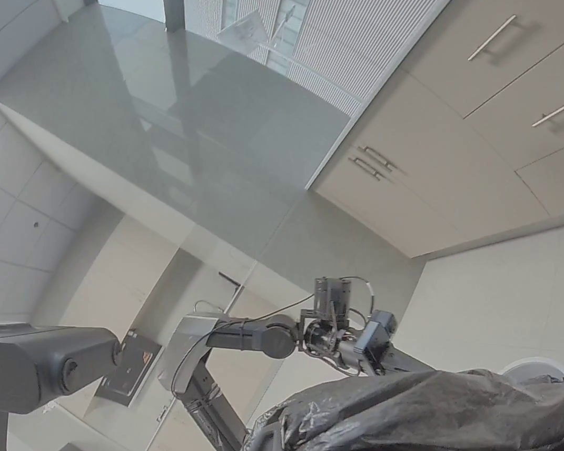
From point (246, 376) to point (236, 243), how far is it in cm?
181.9

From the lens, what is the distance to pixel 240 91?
144.8cm

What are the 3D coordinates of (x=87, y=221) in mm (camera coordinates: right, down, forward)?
(-2216, -134, 2767)

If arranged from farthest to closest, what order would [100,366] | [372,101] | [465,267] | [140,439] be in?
[140,439], [465,267], [372,101], [100,366]

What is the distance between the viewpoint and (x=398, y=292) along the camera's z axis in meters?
1.331

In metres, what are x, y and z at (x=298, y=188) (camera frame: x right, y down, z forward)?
(0.083, -0.185, 1.364)

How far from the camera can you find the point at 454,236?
104.3 centimetres

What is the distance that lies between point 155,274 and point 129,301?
0.391 meters

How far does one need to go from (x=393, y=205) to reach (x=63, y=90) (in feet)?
5.951

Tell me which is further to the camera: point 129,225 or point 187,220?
point 129,225

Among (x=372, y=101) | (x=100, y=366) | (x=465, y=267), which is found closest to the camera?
(x=100, y=366)

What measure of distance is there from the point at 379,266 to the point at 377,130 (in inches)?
28.62

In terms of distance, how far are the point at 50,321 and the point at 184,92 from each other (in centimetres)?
282.9

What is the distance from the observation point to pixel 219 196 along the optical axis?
1.264 metres

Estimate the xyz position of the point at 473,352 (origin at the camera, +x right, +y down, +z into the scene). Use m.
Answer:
(0.674, 0.413, 0.756)

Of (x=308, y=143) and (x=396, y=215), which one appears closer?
(x=396, y=215)

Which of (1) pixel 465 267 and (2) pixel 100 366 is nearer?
(2) pixel 100 366

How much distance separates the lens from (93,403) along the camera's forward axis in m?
2.270

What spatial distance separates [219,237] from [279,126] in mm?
672

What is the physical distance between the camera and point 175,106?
52.77 inches

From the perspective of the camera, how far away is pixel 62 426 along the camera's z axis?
210.4 cm

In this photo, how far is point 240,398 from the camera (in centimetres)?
231.7

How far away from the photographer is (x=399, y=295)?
4.357 ft
